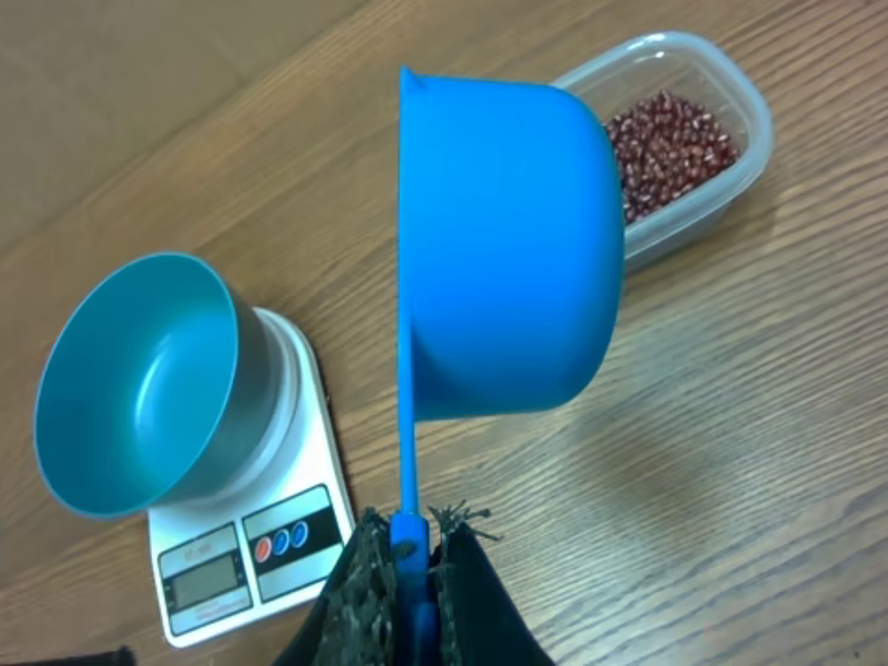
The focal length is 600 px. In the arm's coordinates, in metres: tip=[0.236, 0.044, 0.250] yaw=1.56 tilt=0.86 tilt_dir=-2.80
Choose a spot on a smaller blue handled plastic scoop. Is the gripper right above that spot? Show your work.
Smaller blue handled plastic scoop: pixel (507, 169)
Spot straight below the gripper: (615, 555)
Error right in the image: about 0.018 m, ignoring height (the point only appears left of the landing spot because of the viewpoint)
Error up in the image: about 0.058 m
Image right, in the arm's axes = (cos(yaw), sin(yaw)) = (cos(1.56), sin(1.56)) = (0.011, 1.000)
Image up, in the arm's axes = (-sin(yaw), cos(yaw)) = (-1.000, 0.011)
Move = error right * image right + error up * image up = 0.018 * (0.011, 1.000) + 0.058 * (-1.000, 0.011) = (-0.058, 0.019) m
New position = tip + move = (0.236, 0.044) + (-0.058, 0.019) = (0.178, 0.063) m
Distance to move = sqrt((-0.058)^2 + 0.019^2) = 0.061 m
Lined up (within 0.02 m)? 0.061 >= 0.02, so no
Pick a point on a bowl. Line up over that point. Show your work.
Bowl: pixel (154, 406)
Spot straight below the gripper: (615, 555)
Error right in the image: about -0.314 m
Error up in the image: about 0.102 m
Image right, in the arm's axes = (cos(yaw), sin(yaw)) = (cos(1.56), sin(1.56)) = (0.011, 1.000)
Image up, in the arm's axes = (-sin(yaw), cos(yaw)) = (-1.000, 0.011)
Move = error right * image right + error up * image up = -0.314 * (0.011, 1.000) + 0.102 * (-1.000, 0.011) = (-0.105, -0.313) m
New position = tip + move = (0.236, 0.044) + (-0.105, -0.313) = (0.131, -0.269) m
Distance to move = sqrt((-0.105)^2 + (-0.313)^2) = 0.330 m
Already lined up (within 0.02 m)? 0.330 >= 0.02, so no
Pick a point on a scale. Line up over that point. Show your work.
Scale: pixel (245, 544)
Spot straight below the gripper: (615, 555)
Error right in the image: about -0.234 m
Error up in the image: about 0.005 m
Image right, in the arm's axes = (cos(yaw), sin(yaw)) = (cos(1.56), sin(1.56)) = (0.011, 1.000)
Image up, in the arm's axes = (-sin(yaw), cos(yaw)) = (-1.000, 0.011)
Move = error right * image right + error up * image up = -0.234 * (0.011, 1.000) + 0.005 * (-1.000, 0.011) = (-0.008, -0.234) m
New position = tip + move = (0.236, 0.044) + (-0.008, -0.234) = (0.228, -0.190) m
Distance to move = sqrt((-0.008)^2 + (-0.234)^2) = 0.234 m
Already lined up (within 0.02 m)? 0.234 >= 0.02, so no
